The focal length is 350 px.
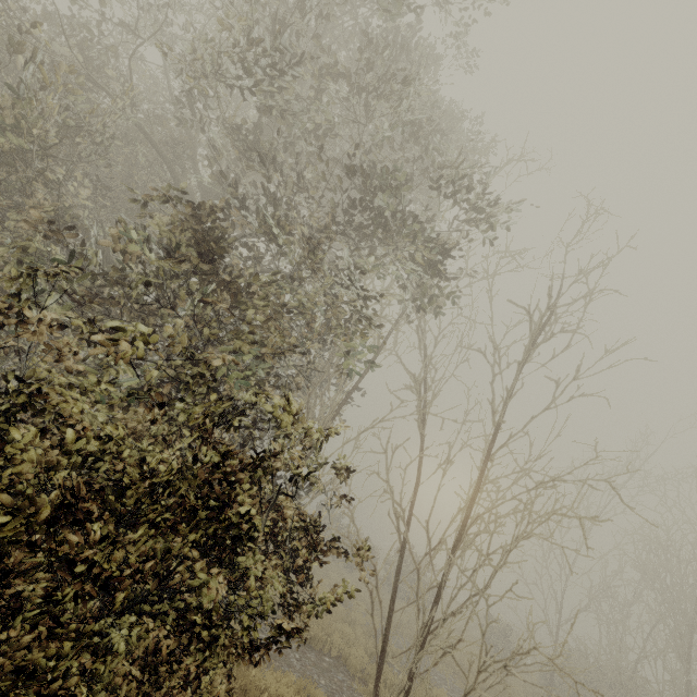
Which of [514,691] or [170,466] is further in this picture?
[514,691]

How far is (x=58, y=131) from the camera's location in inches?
250

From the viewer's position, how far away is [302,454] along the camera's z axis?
7.79ft

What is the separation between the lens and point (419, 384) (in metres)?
8.35

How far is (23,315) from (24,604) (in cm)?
206

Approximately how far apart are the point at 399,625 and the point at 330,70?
2292 cm

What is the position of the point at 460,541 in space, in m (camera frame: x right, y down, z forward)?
(1.94, 3.37, 6.07)

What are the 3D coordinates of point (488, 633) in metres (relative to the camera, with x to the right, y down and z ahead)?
(8.64, 17.58, 21.52)

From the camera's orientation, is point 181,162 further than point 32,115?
Yes

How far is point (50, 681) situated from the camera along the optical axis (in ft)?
5.59

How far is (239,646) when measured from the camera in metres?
2.56

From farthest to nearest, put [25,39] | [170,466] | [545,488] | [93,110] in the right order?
[25,39] → [93,110] → [545,488] → [170,466]

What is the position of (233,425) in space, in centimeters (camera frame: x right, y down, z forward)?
(-88, 59, 268)

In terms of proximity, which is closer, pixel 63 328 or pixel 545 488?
pixel 63 328

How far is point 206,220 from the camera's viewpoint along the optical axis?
512 cm

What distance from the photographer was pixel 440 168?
704 centimetres

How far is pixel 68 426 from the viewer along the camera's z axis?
2.44 meters

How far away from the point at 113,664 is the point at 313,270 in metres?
4.80

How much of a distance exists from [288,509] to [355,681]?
10.3m

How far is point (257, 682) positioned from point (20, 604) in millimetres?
6525

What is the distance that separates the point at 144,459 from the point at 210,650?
4.65 feet

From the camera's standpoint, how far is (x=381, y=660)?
5.95 metres

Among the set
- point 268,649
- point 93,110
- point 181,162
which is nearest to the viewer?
point 268,649
